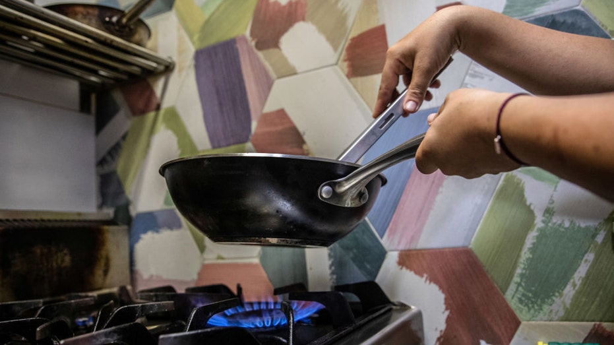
- the bracelet @ (498, 132) length estimate: 5.5 cm
